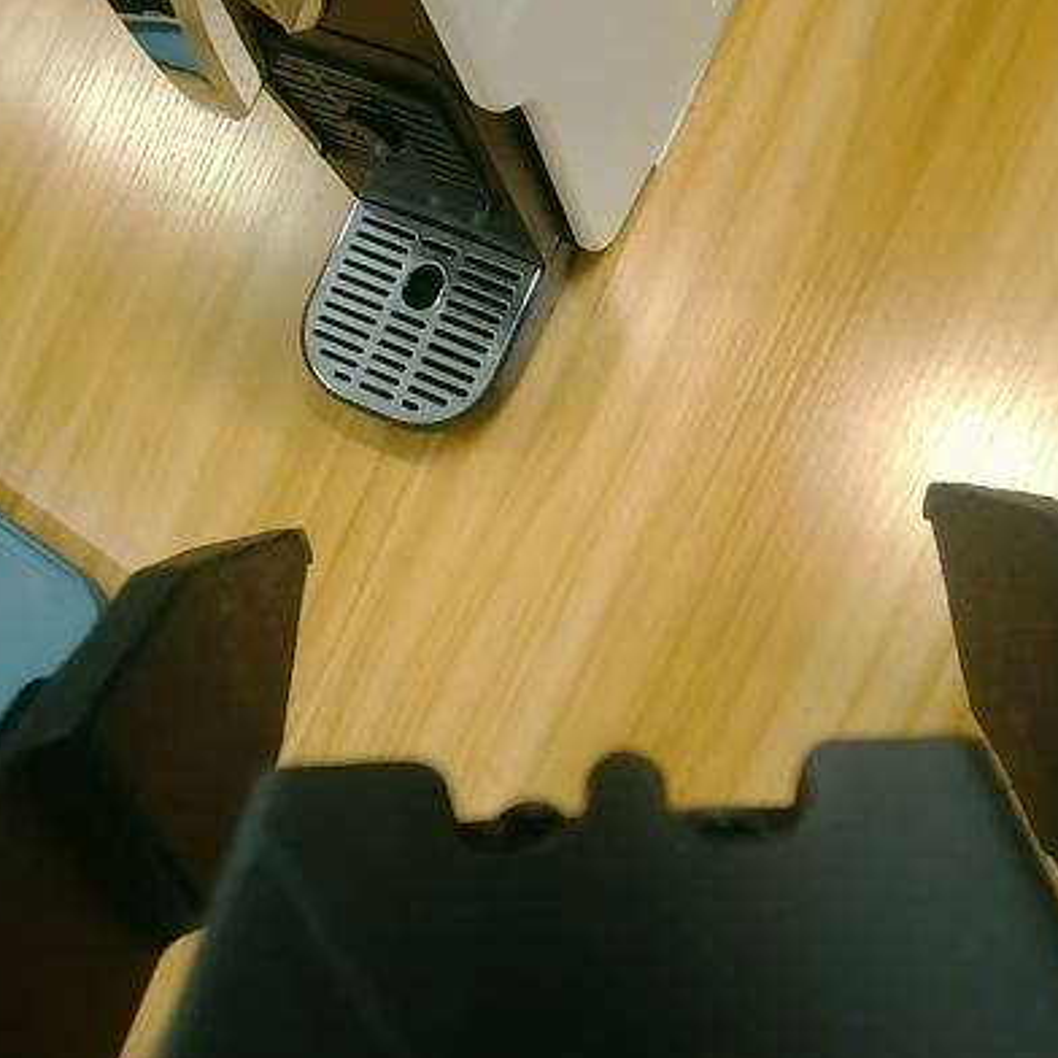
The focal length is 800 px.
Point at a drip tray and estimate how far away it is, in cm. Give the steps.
Pixel: (416, 311)
Edges: (376, 411), (447, 233)
Size in pixels = sqrt((447 - 376)^2 + (411 - 233)^2) = 192 px
Physical size ≈ 7.3 cm
Distance from the camera = focal length * physical size / size in pixels = 800 * 7.3 / 192 = 30.4 cm
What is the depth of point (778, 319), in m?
0.308
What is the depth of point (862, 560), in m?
0.294
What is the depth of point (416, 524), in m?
0.323
